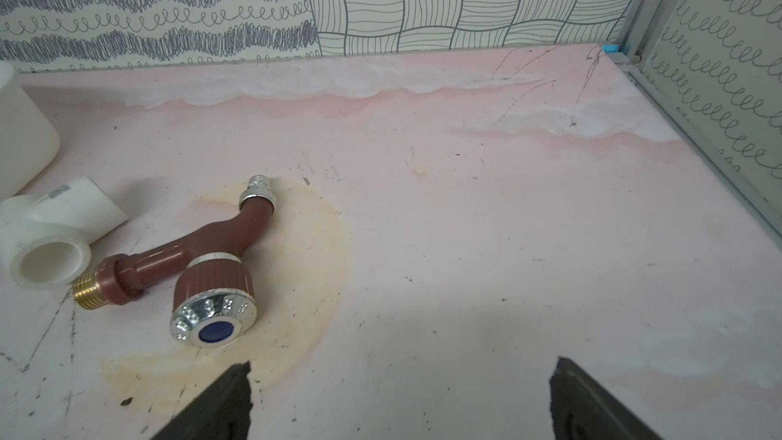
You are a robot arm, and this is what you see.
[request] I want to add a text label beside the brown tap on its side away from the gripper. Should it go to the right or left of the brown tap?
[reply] left
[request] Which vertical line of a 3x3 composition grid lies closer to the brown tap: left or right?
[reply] left
